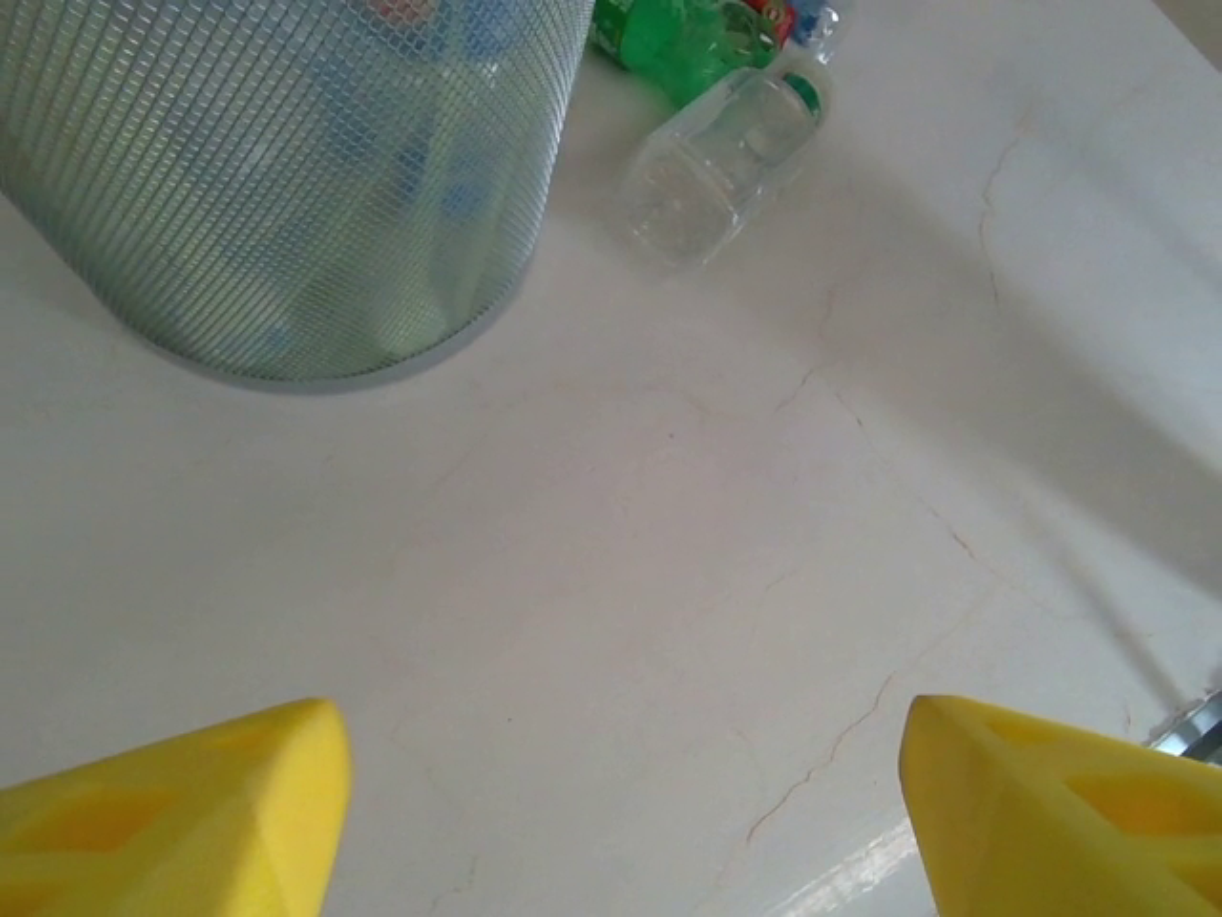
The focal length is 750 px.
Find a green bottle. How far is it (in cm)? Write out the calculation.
Position in the image: (680, 42)
Endpoints: (608, 53), (774, 53)
Size in pixels = 774 − 608 = 166 px
Real size ≈ 9.2 cm
Distance = focal length × real size ÷ size in pixels = 750 × 9.2 ÷ 166 = 41.6 cm
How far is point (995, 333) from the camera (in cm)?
41.5
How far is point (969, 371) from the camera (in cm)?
40.1
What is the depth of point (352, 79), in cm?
18.1
